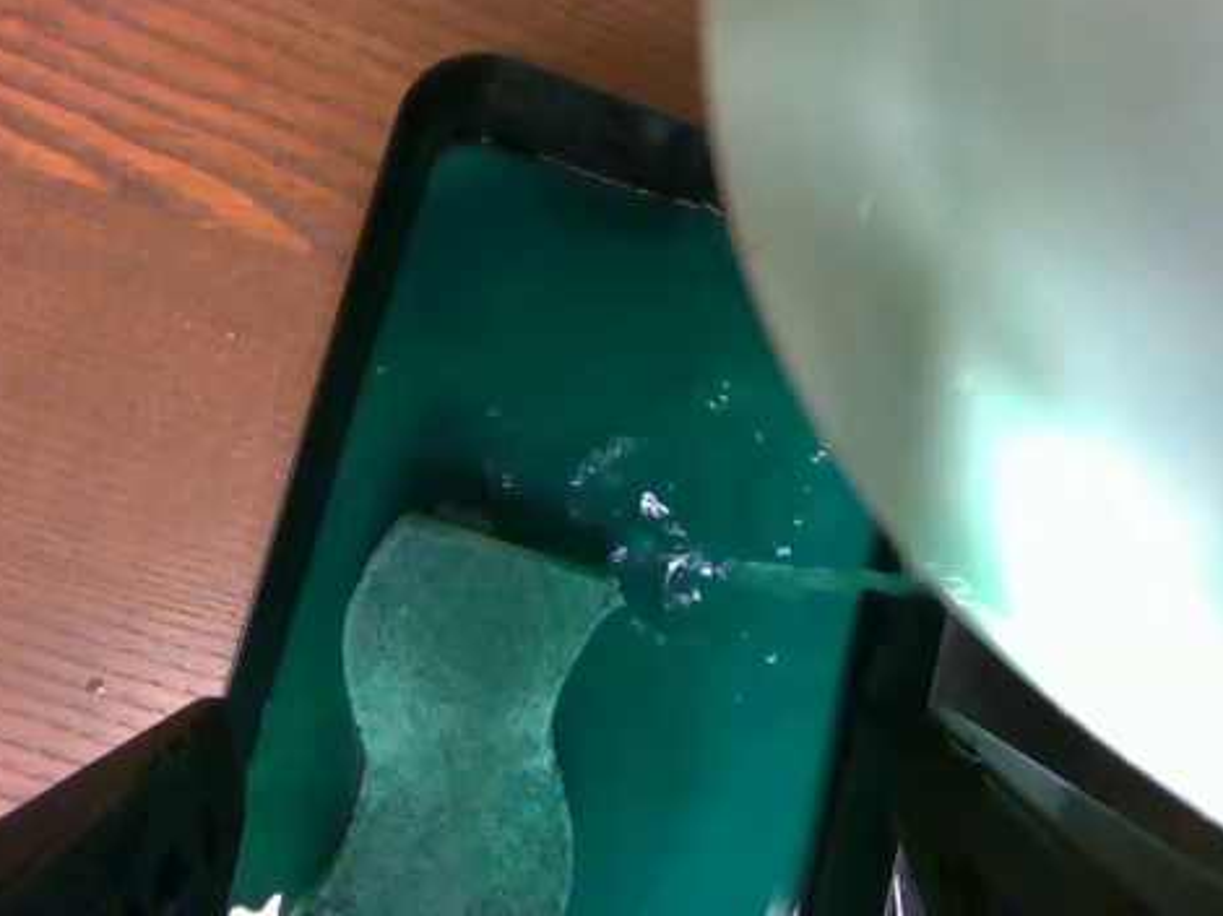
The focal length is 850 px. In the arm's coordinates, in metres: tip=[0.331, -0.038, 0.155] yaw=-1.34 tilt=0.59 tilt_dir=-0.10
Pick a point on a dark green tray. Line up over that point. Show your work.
Dark green tray: pixel (329, 474)
Going straight down, the gripper lands at: (458, 620)
Gap right in the picture ≈ -0.037 m
Gap up in the picture ≈ 0.040 m
Picture right, in the arm's axes = (cos(yaw), sin(yaw)) = (cos(-1.34), sin(-1.34)) = (0.229, -0.973)
Picture up, in the arm's axes = (-sin(yaw), cos(yaw)) = (0.973, 0.229)
Move = gap right · picture right + gap up · picture up = -0.037 · (0.229, -0.973) + 0.040 · (0.973, 0.229) = (0.030, 0.045) m
Target = tip + move = (0.331, -0.038) + (0.030, 0.045) = (0.361, 0.007) m
Distance to move = √(0.030² + 0.045²) = 0.054 m
Lined up before the move (within 0.02 m)? 0.054 ≥ 0.02, so no
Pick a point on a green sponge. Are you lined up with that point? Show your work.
Green sponge: pixel (474, 709)
Going straight down, the gripper lands at: (458, 620)
Gap right in the picture ≈ 0.006 m
Gap up in the picture ≈ -0.024 m
Picture right, in the arm's axes = (cos(yaw), sin(yaw)) = (cos(-1.34), sin(-1.34)) = (0.229, -0.973)
Picture up, in the arm's axes = (-sin(yaw), cos(yaw)) = (0.973, 0.229)
Move = gap right · picture right + gap up · picture up = 0.006 · (0.229, -0.973) + (-0.024) · (0.973, 0.229) = (-0.022, -0.011) m
Target = tip + move = (0.331, -0.038) + (-0.022, -0.011) = (0.309, -0.049) m
Distance to move = √((-0.022)² + (-0.011)²) = 0.025 m
Lined up (within 0.02 m)? 0.025 ≥ 0.02, so no
